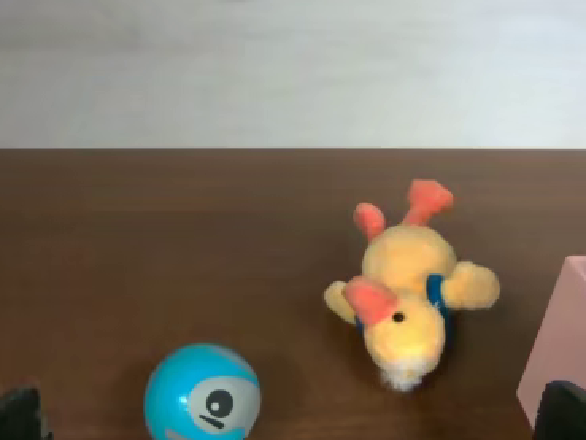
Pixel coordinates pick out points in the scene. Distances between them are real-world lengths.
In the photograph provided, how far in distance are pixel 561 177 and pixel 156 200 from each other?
440mm

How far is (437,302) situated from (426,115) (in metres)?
0.350

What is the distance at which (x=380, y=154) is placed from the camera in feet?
2.012

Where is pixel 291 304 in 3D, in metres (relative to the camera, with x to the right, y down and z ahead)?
(-0.001, 0.062, 0.378)

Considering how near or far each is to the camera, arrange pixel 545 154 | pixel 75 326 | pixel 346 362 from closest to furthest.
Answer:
1. pixel 346 362
2. pixel 75 326
3. pixel 545 154

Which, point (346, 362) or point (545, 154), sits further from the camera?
point (545, 154)

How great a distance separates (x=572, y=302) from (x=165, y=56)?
0.472 m

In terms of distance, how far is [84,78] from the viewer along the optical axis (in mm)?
573

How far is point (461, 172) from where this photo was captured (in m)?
0.579

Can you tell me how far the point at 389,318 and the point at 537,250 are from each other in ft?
0.705

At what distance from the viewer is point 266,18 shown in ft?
1.804

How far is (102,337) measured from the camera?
1.133 ft

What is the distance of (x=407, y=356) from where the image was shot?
0.291 meters

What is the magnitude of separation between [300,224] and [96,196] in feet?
0.684

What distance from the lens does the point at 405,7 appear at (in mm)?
551

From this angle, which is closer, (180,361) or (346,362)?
(180,361)

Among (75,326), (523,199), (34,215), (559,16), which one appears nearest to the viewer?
(75,326)

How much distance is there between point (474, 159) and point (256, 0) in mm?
305

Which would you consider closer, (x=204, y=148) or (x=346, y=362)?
(x=346, y=362)

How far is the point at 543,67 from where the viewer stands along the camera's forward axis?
1.933 feet

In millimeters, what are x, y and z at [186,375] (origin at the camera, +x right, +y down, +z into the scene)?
(-51, 74, 244)

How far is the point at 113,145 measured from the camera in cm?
61.1

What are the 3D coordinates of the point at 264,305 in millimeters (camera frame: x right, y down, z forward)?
(-21, 63, 377)
